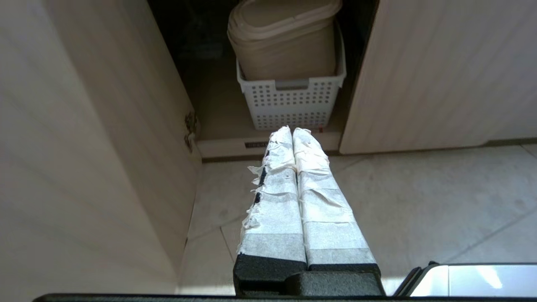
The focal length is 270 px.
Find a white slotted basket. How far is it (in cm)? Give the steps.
Position in the image: (293, 102)
Edges: (247, 105), (346, 69)
Size in the image = √((346 - 247)² + (105 - 69)²) = 105 px
Actual size ≈ 25.5 cm
Depth = focal length × actual size / size in the image = 270 × 25.5 / 105 = 65.6 cm
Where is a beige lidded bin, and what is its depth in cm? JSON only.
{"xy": [283, 38], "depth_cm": 56.9}
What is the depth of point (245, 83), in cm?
63.3
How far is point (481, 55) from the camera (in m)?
0.501
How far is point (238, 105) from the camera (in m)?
0.863
